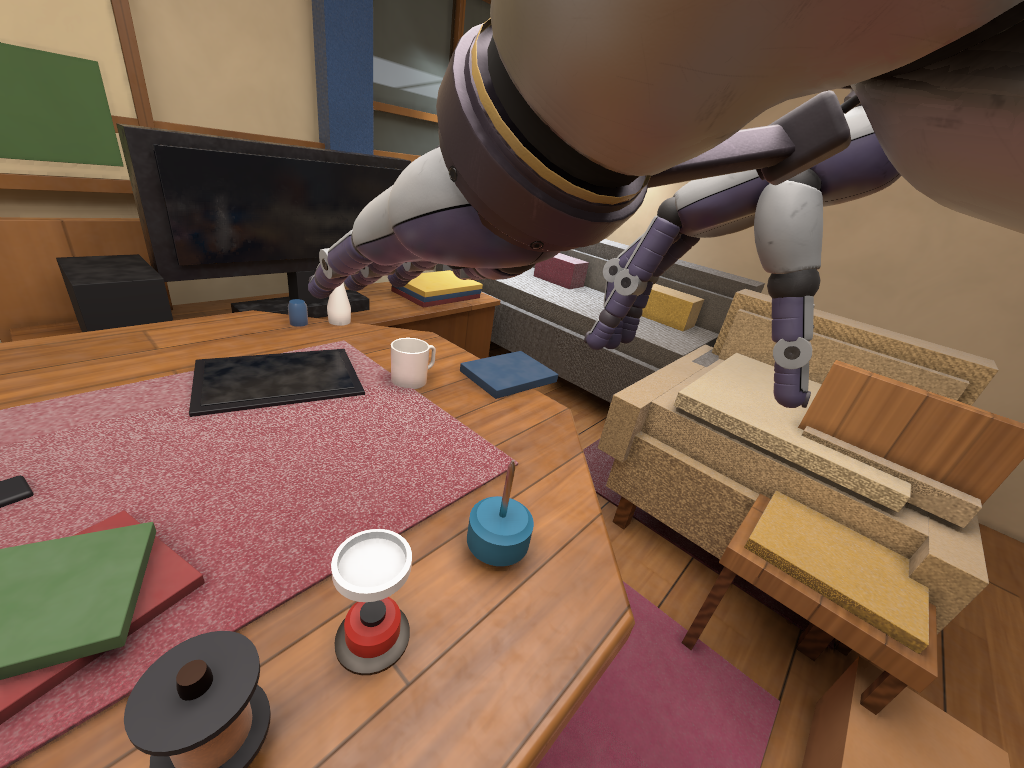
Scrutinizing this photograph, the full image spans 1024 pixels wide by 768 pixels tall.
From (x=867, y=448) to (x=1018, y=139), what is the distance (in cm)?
170.2

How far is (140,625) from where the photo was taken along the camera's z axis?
537 mm

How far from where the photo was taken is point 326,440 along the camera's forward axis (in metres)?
0.908

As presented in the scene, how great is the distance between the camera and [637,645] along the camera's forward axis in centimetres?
143.4

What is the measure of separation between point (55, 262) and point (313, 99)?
4.600 ft

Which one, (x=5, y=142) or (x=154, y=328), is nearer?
(x=154, y=328)

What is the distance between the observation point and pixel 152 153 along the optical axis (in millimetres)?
1365

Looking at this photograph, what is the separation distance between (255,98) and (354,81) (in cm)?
47.7

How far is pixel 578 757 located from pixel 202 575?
3.574 ft

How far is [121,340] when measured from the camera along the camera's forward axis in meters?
1.156

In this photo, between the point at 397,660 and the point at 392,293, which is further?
the point at 392,293

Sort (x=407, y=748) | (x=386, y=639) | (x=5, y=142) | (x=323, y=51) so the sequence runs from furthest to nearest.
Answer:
(x=323, y=51)
(x=5, y=142)
(x=386, y=639)
(x=407, y=748)

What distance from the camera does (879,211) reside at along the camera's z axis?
7.505 ft

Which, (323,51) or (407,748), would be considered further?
(323,51)

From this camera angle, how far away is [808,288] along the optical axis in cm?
22.9

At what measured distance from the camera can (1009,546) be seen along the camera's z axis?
220.8 cm

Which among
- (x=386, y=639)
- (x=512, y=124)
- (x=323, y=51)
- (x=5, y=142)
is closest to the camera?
(x=512, y=124)

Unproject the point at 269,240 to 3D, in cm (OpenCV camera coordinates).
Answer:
(-95.9, -56.7, 170.1)

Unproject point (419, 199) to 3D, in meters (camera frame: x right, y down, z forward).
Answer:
(-0.028, -0.056, 0.129)

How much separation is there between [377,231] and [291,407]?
3.095ft

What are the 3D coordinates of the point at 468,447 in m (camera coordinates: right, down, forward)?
(-0.097, 0.142, 0.959)

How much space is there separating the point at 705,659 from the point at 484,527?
122.2 centimetres

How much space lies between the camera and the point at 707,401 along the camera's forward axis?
156.4 cm
